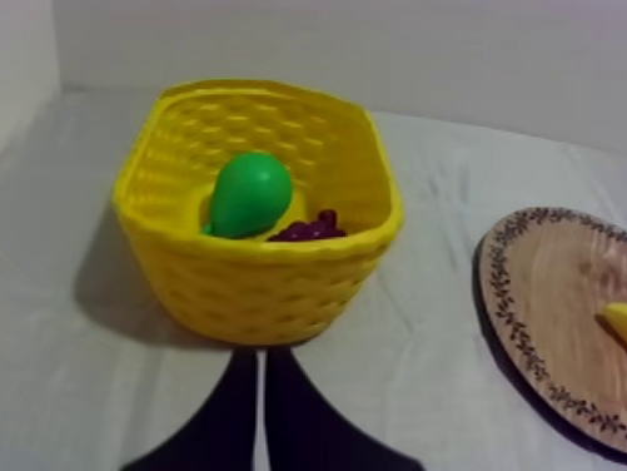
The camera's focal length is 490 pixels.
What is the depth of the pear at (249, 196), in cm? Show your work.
Real size ≈ 6.5 cm
Edges: (214, 188), (288, 206)
Size in the image = √((288 - 214)² + (206 - 188)²) = 76 px
Depth = focal length × real size / size in the image = 490 × 6.5 / 76 = 41.9 cm
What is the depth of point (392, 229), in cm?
28.5
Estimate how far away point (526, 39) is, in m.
0.56
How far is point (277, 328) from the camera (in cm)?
32.2
